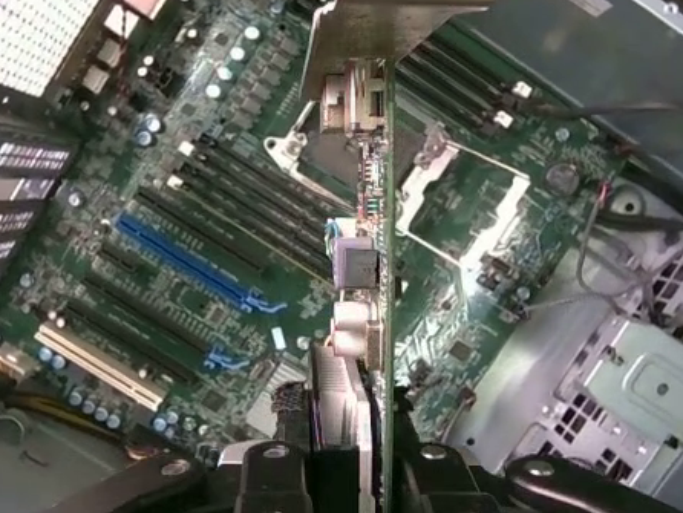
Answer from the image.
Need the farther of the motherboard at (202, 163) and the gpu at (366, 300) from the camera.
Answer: motherboard
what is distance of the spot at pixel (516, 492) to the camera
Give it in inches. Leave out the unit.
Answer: 4.1
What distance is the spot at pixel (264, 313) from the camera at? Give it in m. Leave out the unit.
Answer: 0.373
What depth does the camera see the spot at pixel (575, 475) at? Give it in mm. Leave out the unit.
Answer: 104
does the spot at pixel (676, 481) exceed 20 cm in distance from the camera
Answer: yes
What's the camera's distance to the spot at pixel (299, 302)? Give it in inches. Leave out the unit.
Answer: 14.7
